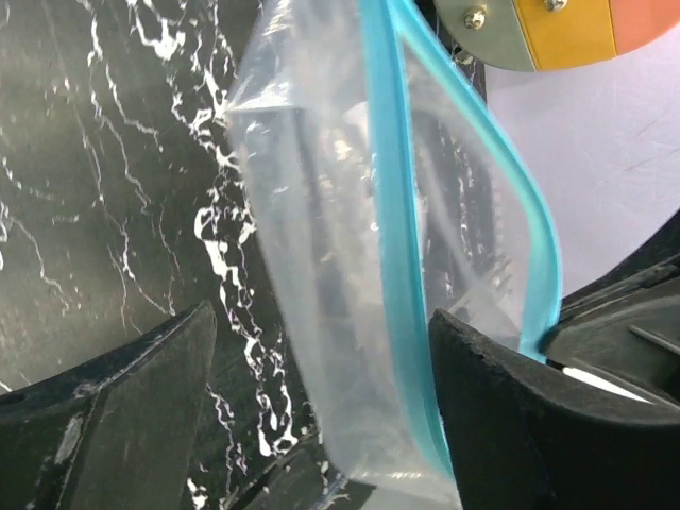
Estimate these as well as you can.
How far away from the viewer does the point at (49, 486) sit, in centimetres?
~6.3 cm.
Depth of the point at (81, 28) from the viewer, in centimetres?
~23.1 cm.
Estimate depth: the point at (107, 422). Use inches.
~3.1 in.
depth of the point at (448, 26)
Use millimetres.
~510 mm.
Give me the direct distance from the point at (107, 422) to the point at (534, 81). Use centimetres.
~74.0 cm.
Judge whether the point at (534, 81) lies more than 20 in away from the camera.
Yes.
